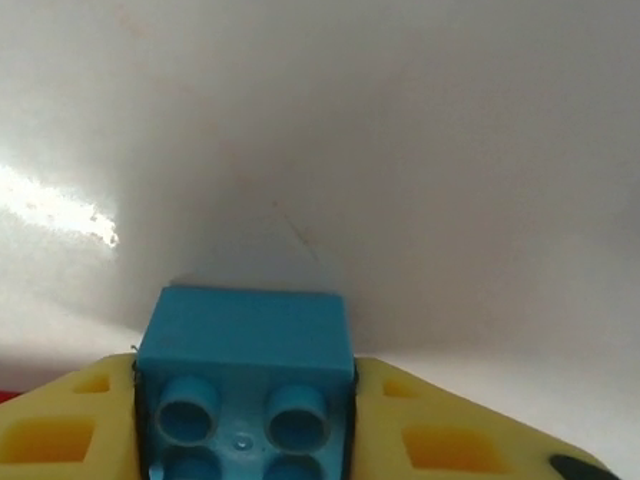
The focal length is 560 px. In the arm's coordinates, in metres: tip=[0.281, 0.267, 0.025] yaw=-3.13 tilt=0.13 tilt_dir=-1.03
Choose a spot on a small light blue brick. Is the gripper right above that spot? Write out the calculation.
Small light blue brick: at (244, 410)
Spot straight below the gripper: (245, 389)
Offset right in the picture ≈ 0.000 m
Offset up in the picture ≈ 0.004 m
Picture right, in the arm's axes = (cos(yaw), sin(yaw)) = (cos(-3.13), sin(-3.13)) = (-1.000, -0.012)
Picture up, in the arm's axes = (-sin(yaw), cos(yaw)) = (0.012, -1.000)
Move = offset right × picture right + offset up × picture up = 0.000 × (-1.000, -0.012) + 0.004 × (0.012, -1.000) = (0.000, -0.004) m
Goal = tip + move = (0.281, 0.267) + (0.000, -0.004) = (0.281, 0.263) m
Length of the move = √(0.000² + (-0.004)²) = 0.004 m
Lined up (within 0.02 m)? 0.004 < 0.02, so yes
